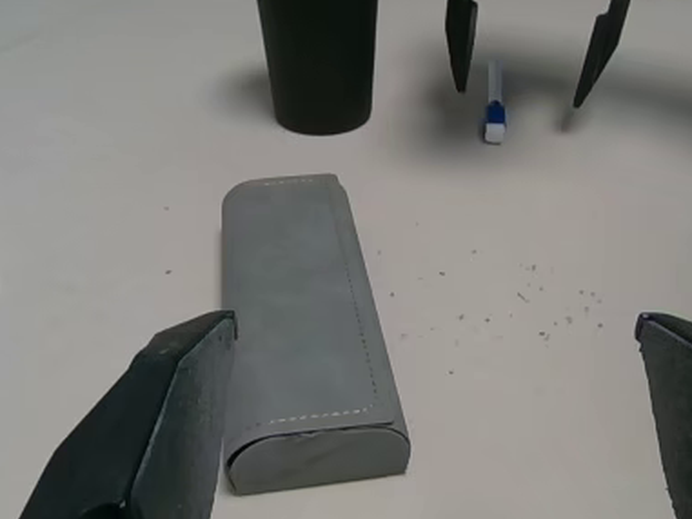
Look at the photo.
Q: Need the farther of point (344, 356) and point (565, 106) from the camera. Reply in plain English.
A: My answer is point (565, 106).
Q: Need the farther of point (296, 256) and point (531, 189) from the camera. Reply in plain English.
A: My answer is point (531, 189).
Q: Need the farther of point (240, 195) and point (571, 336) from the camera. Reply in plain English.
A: My answer is point (240, 195).
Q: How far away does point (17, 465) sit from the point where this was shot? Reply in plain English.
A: Looks like 24.1 centimeters.
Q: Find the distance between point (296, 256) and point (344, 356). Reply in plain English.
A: About 5.9 centimeters.
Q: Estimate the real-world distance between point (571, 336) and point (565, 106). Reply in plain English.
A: I'd say 22.3 centimeters.
